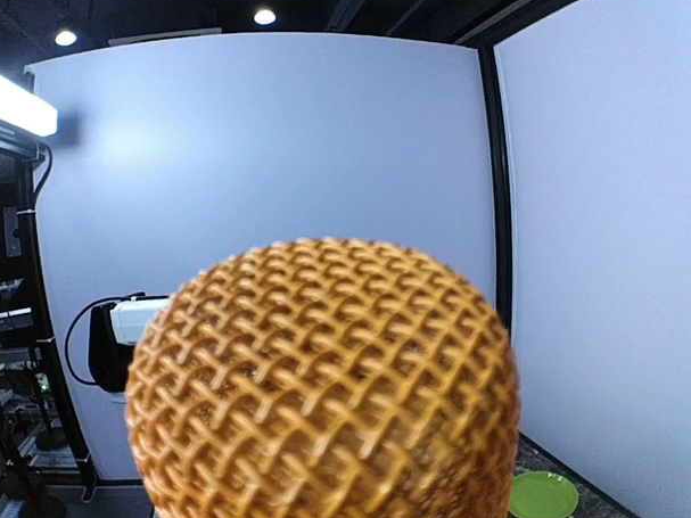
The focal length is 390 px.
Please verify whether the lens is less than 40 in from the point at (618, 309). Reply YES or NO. YES
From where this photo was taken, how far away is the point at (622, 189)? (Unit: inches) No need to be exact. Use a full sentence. Along the camera's viewing axis, the point at (622, 189) is 22 in out.
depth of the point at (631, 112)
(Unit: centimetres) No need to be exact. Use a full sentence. The point at (631, 112) sits 50 cm from the camera.
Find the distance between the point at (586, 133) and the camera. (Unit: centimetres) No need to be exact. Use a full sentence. The distance from the camera to the point at (586, 133) is 60 cm.
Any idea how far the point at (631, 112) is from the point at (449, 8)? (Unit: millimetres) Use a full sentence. In the real scene, the point at (631, 112) and the point at (449, 8) are separated by 2584 mm, point to point.
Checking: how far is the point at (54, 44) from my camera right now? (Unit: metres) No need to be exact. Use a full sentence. Looking through the camera, the point at (54, 44) is about 2.26 m away.
